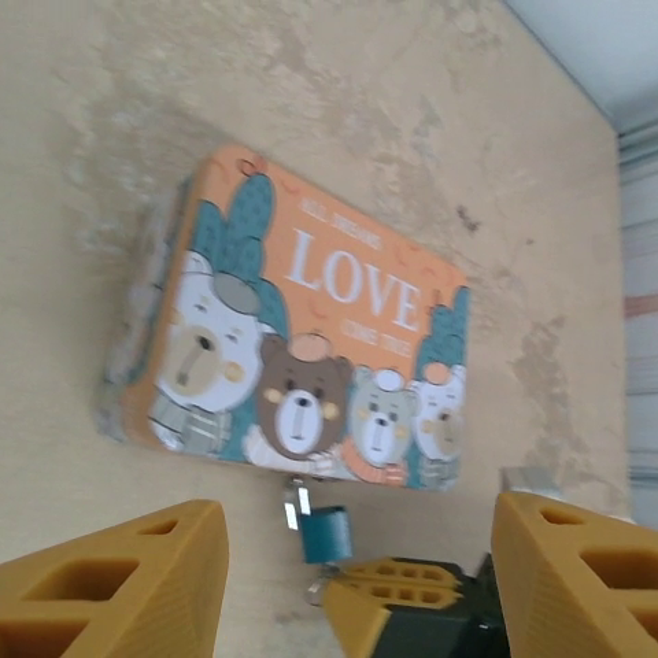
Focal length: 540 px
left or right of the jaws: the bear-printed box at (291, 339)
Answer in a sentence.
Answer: Pretty sure it's left.
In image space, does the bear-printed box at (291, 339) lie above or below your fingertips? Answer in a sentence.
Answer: The bear-printed box at (291, 339) appears above the fingertips in the camera image.
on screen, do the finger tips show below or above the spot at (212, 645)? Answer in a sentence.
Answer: In the camera image, the finger tips are above the spot at (212, 645).
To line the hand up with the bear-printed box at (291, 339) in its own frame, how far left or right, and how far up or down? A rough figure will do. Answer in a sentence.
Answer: It's 3 centimetres to the left and 3 centimetres down in the gripper's frame.
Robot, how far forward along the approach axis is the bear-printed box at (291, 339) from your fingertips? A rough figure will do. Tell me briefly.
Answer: Roughly 14 centimetres.
